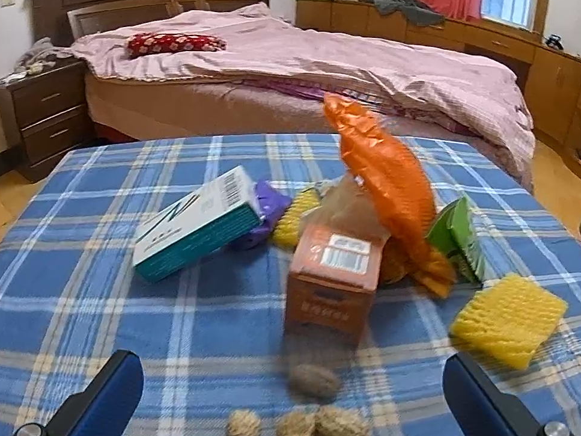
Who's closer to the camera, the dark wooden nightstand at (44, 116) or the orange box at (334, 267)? the orange box
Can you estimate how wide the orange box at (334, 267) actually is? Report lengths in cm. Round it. 4 cm
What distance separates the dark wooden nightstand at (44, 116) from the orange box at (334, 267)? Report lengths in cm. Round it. 179 cm
